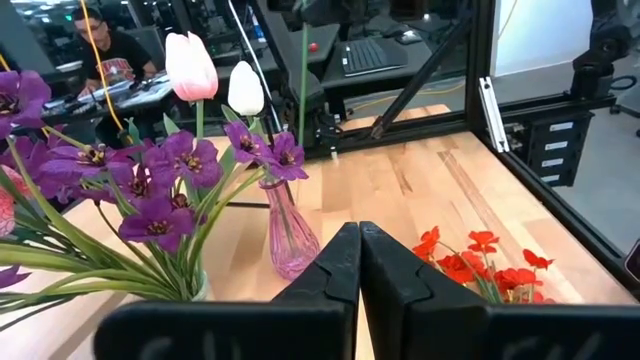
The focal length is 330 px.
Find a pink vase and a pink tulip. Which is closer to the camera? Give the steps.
Pink vase: pixel (294, 245), depth ≈ 41.9 cm
Pink tulip: pixel (190, 66), depth ≈ 21.6 cm
Comparison: 21.6 < 41.9
Answer: pink tulip
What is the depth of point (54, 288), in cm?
16.2
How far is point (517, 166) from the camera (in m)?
0.555
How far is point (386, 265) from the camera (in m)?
0.074
